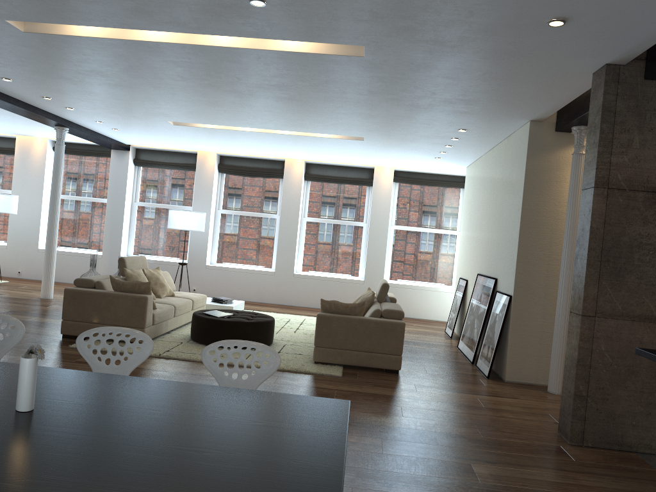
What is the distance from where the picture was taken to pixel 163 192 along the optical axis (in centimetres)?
1222

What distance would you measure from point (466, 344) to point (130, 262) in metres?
4.78

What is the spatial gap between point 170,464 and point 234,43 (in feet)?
13.2

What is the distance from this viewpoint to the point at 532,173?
647cm

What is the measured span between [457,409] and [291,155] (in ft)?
23.1

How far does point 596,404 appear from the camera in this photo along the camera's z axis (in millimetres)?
4439

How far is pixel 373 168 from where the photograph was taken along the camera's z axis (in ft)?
38.9

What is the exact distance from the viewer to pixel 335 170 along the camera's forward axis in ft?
39.0

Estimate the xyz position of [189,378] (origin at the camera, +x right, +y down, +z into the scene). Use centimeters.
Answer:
(-131, 125, 538)

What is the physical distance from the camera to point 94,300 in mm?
6564

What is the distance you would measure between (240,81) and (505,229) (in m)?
3.69

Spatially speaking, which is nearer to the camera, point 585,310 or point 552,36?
point 552,36

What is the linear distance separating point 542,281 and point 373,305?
6.61ft

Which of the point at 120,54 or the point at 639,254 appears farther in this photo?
the point at 120,54

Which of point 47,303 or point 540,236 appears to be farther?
point 47,303

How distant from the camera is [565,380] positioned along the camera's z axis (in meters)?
4.64

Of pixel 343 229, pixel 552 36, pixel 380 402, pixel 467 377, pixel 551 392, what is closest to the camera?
pixel 552 36

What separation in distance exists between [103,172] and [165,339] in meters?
6.59

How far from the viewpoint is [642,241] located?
4413 millimetres

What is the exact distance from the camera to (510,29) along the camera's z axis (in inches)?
155

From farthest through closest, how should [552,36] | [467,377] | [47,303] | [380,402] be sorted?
[47,303]
[467,377]
[380,402]
[552,36]

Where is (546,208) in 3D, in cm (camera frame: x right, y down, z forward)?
(248, -43, 646)

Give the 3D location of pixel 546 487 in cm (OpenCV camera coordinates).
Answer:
(138, 152, 359)
